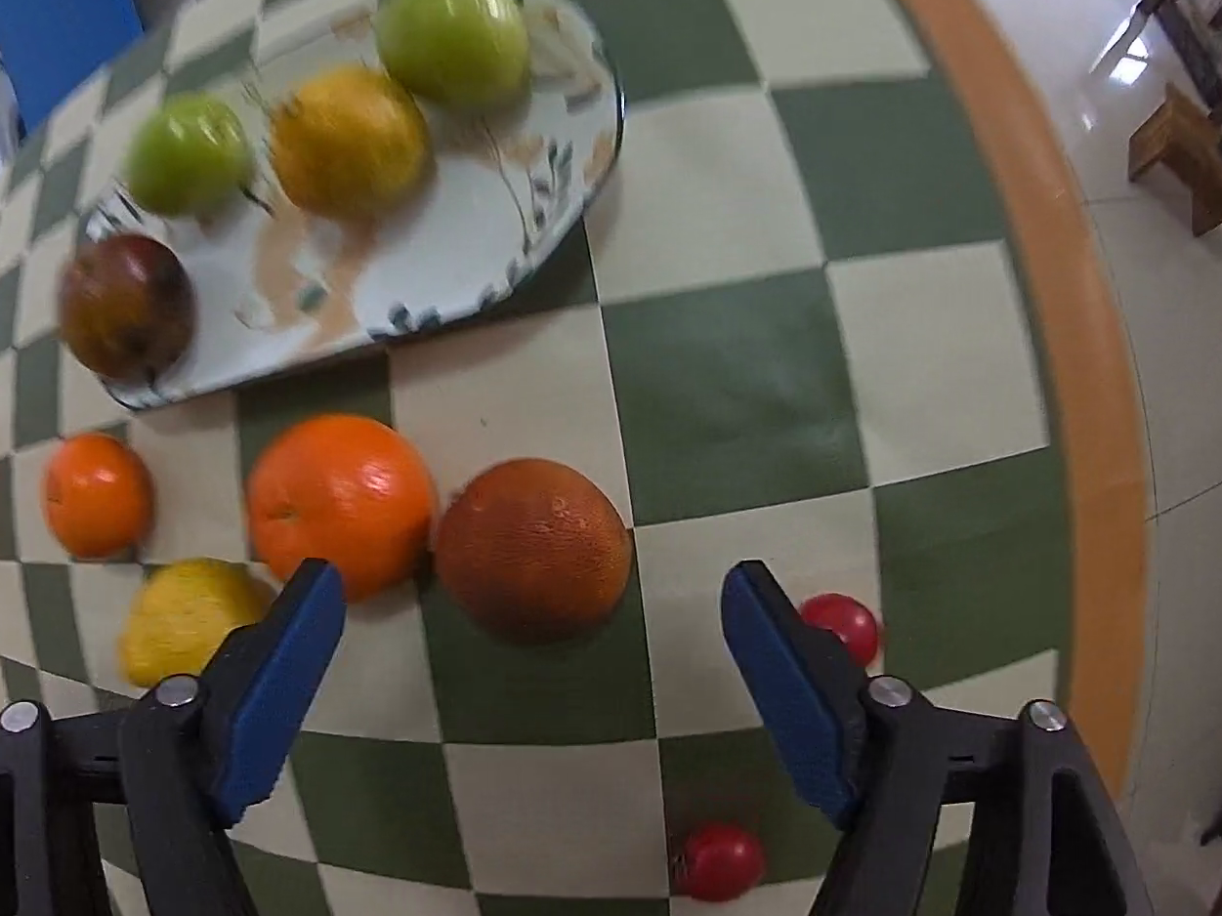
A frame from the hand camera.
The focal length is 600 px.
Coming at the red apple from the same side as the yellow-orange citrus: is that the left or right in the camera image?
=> right
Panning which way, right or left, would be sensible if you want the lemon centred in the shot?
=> left
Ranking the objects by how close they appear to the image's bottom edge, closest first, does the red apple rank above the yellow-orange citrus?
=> yes
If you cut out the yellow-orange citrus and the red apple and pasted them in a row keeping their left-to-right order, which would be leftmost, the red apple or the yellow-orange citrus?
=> the red apple
